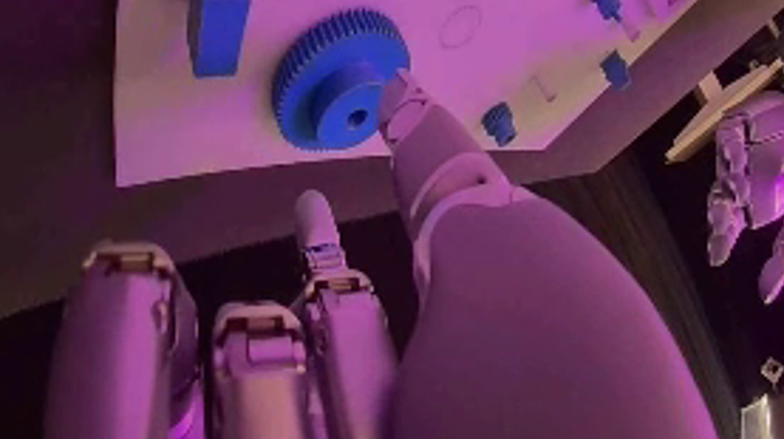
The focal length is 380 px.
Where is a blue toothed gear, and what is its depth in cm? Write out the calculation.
Location: (338, 77)
Opposite edges: (302, 147), (369, 13)
Size in pixels = √((369 - 302)² + (147 - 13)²) = 150 px
Physical size ≈ 5.3 cm
Depth = focal length × physical size / size in pixels = 380 × 5.3 / 150 = 13.4 cm
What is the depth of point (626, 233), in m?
1.506
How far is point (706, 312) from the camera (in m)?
2.013
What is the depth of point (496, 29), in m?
0.181
